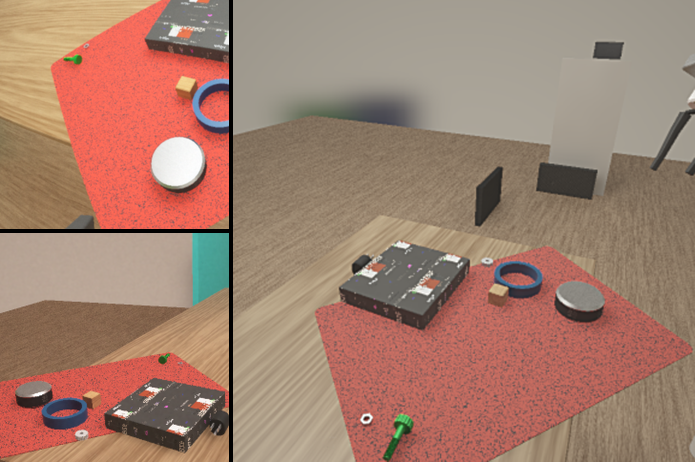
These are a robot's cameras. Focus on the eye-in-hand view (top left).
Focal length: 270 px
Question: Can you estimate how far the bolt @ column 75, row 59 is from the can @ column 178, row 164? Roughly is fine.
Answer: 38cm.

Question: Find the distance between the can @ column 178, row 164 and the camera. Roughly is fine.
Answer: 38cm.

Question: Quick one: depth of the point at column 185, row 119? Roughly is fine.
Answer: 45cm.

